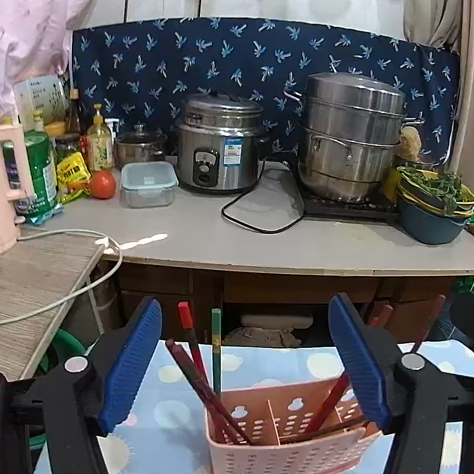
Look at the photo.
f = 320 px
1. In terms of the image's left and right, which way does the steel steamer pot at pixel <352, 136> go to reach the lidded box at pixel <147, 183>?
left
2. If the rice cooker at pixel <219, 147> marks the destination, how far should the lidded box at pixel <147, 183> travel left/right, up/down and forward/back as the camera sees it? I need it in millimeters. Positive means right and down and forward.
180, -97, 38
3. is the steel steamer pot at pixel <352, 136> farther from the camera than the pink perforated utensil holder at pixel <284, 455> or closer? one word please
farther
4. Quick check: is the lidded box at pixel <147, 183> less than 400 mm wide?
Yes
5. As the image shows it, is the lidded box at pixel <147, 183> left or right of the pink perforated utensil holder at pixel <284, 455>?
left
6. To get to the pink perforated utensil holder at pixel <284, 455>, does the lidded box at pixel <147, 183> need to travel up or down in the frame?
down
